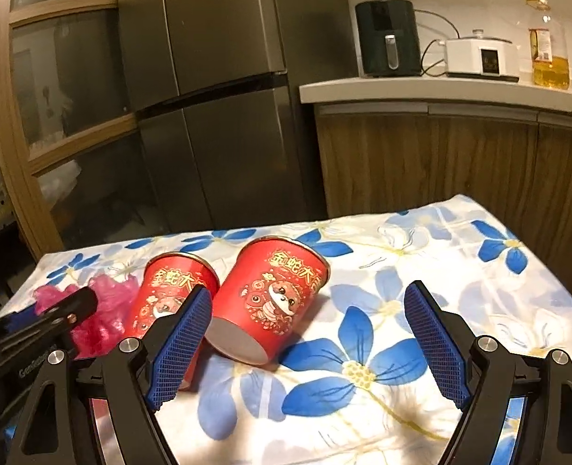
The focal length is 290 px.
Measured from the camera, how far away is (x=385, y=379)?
0.508ft

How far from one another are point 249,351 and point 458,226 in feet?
0.932

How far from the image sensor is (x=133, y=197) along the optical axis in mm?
1180

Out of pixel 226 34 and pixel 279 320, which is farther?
pixel 226 34

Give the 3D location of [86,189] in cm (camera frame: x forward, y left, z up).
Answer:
(96.9, 83.9, 15.9)

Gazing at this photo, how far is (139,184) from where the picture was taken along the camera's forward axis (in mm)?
1188

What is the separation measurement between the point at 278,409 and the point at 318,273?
0.331 ft

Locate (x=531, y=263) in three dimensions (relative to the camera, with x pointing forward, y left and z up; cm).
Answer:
(21.6, -25.5, -3.8)

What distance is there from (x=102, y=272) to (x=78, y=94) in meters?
1.006

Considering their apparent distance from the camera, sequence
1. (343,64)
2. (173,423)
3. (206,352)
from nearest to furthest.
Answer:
(173,423) → (206,352) → (343,64)

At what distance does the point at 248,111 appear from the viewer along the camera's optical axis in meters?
0.700

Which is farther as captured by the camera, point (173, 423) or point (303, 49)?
point (303, 49)

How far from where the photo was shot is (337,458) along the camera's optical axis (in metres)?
0.117

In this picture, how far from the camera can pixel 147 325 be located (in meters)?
0.157

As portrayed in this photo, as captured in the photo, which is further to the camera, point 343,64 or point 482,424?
point 343,64

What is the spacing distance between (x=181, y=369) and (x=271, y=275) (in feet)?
0.349

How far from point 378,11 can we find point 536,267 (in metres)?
0.957

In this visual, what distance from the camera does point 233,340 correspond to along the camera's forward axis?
0.170 m

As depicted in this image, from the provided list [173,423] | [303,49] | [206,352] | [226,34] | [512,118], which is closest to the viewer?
[173,423]

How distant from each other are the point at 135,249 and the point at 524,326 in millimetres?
463

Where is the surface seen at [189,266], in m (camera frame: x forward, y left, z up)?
(0.192, 0.068, -0.024)

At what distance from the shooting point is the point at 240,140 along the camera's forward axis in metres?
0.760

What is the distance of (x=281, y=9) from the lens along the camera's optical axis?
581 millimetres
